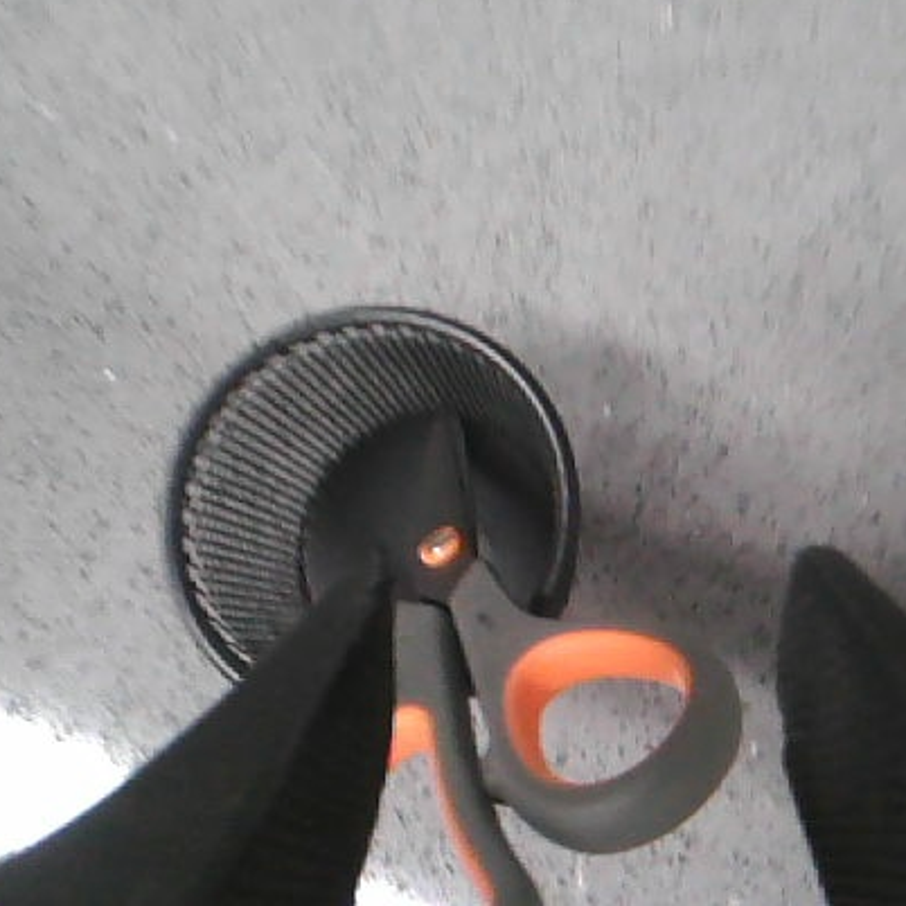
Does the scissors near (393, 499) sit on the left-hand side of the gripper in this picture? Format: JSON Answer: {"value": true}
